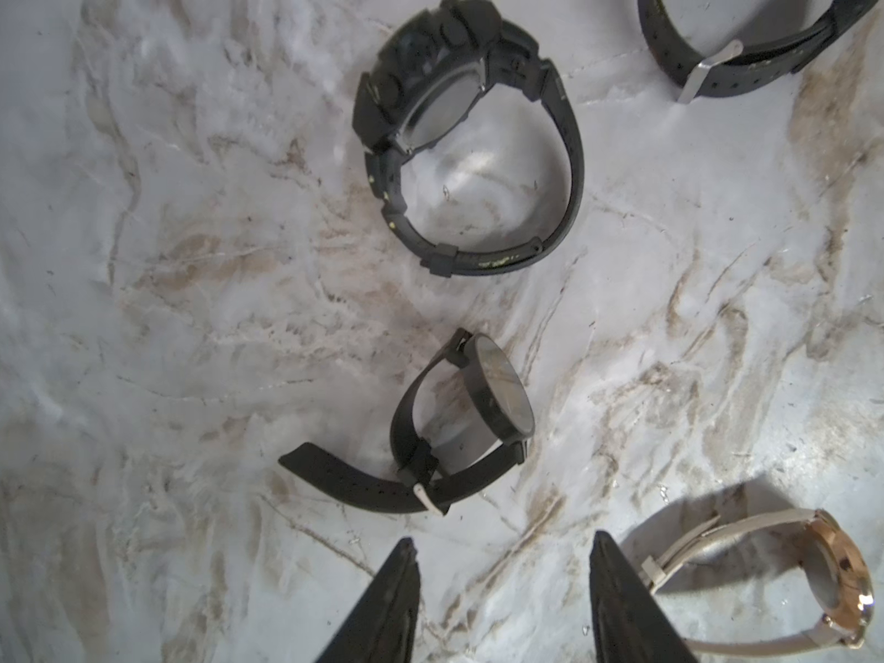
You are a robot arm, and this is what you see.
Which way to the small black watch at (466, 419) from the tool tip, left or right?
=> Left.
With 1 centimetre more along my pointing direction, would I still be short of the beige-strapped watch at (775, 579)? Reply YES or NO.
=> YES.
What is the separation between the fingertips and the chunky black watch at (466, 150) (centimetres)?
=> 14.0 centimetres.
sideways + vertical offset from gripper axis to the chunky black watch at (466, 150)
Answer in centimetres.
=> Left 1.3 centimetres, up 8.6 centimetres.
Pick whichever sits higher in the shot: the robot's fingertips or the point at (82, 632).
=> The robot's fingertips.
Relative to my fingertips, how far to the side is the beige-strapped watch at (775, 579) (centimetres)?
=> Right 10.9 centimetres.
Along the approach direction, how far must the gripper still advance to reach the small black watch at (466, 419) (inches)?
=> 2.6 inches.
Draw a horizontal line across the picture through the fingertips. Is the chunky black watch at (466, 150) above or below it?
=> Above.
